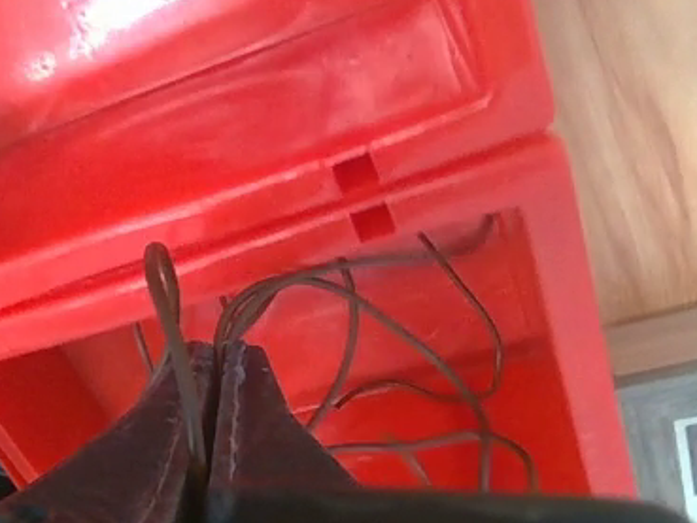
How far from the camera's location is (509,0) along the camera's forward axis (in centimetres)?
13.0

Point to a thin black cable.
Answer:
(395, 348)

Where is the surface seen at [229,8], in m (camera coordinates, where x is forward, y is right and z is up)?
(0.203, -0.030, 0.064)

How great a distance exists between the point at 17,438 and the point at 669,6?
21.2 centimetres

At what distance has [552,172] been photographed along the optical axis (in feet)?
0.474

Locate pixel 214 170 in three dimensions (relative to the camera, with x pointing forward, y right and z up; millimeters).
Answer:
(154, -26, 17)

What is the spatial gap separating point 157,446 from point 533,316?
17.4 centimetres

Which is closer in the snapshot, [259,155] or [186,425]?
[186,425]

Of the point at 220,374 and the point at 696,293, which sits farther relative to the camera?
the point at 696,293

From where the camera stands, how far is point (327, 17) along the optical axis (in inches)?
8.06

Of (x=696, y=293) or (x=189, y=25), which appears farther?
(x=696, y=293)

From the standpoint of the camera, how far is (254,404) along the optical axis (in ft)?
0.359

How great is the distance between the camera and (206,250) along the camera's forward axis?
0.151 metres

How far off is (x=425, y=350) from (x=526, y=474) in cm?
4.7

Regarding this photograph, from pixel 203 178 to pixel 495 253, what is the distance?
0.112 metres

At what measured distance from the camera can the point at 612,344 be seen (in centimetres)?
25.5

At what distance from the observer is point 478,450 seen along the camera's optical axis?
0.256 meters

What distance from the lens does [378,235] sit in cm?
15.0
